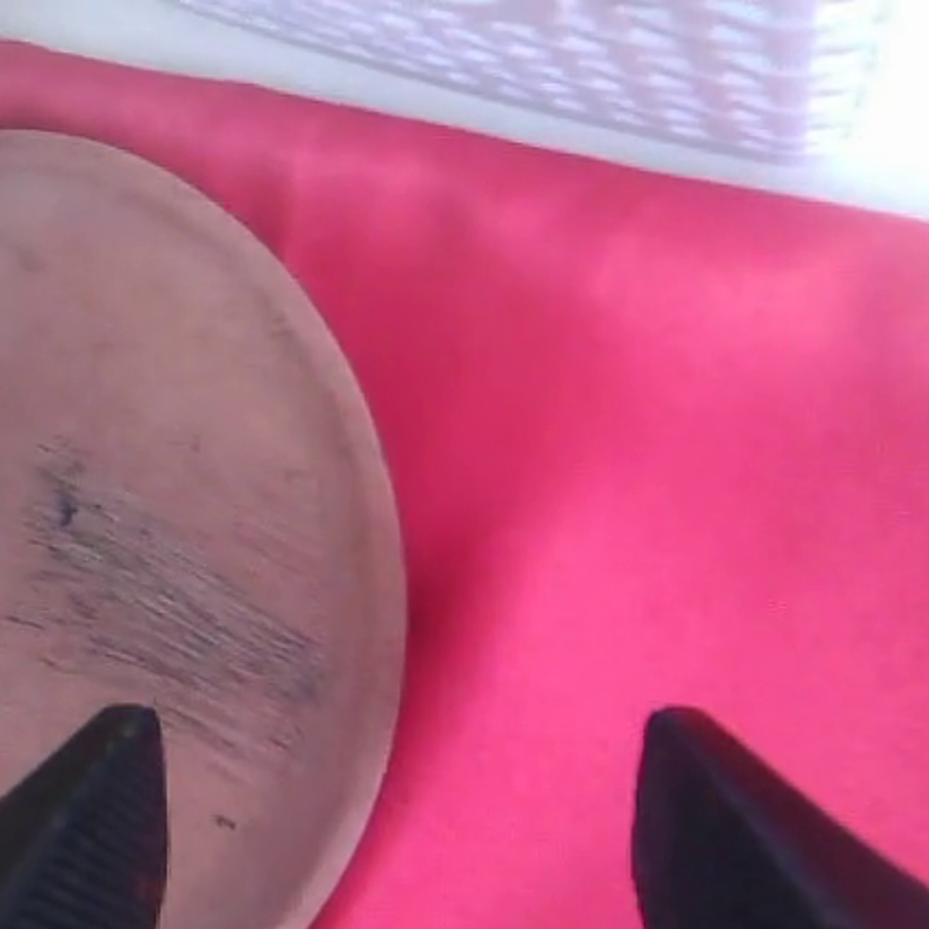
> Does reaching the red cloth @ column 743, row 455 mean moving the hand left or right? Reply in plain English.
To bring the tool in line with the red cloth @ column 743, row 455, nudge it right.
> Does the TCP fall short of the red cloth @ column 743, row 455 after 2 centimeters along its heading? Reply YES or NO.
YES.
